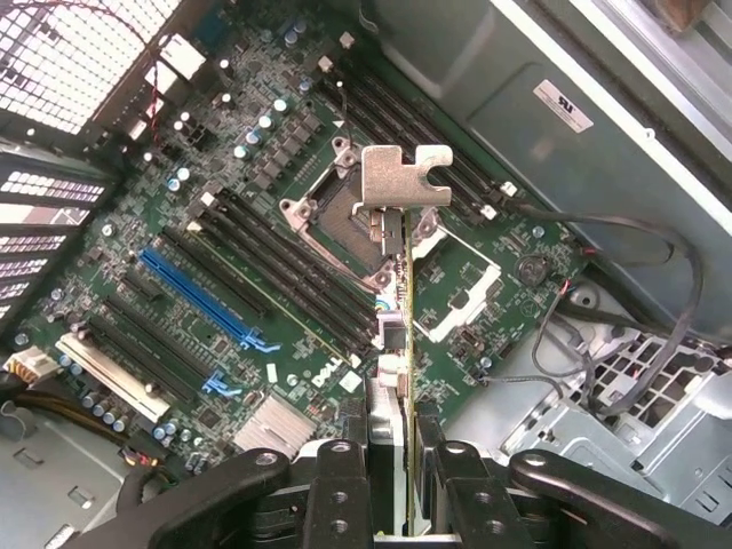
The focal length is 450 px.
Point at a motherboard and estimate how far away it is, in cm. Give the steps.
Pixel: (207, 320)
Edge pixels: (156, 441), (428, 99)
Span in the image = √((428 − 156)² + (441 − 99)²) = 437 px
Actual span ≈ 30.7 cm
Distance = focal length × actual span ÷ span in the image = 450 × 30.7 ÷ 437 = 31.6 cm
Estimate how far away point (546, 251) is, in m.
0.32
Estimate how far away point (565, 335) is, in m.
0.35
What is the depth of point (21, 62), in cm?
20.0
